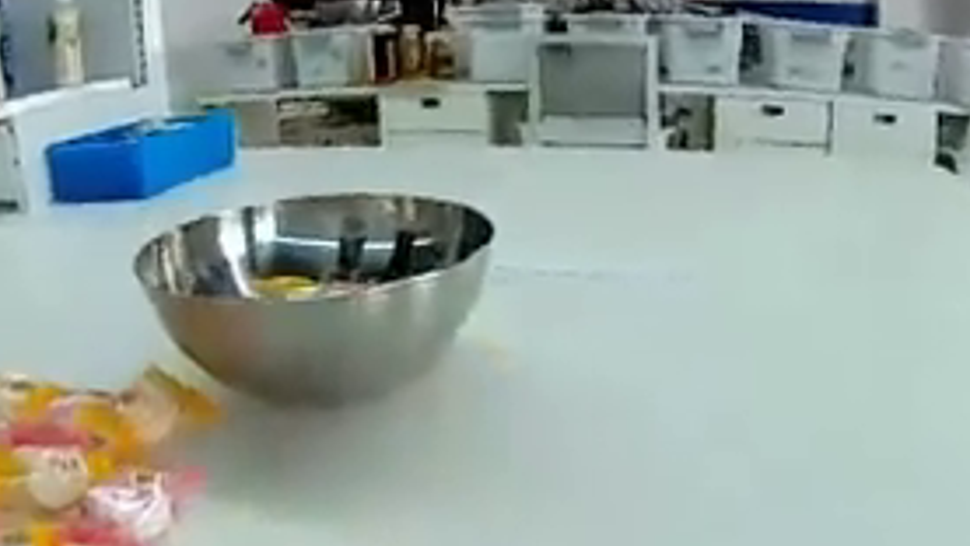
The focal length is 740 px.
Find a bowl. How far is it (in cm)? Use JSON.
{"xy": [299, 362], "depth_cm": 34.0}
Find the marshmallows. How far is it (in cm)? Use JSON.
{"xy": [26, 523], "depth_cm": 28.7}
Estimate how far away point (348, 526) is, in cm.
30.6
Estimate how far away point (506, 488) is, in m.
0.325
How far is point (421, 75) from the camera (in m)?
2.725
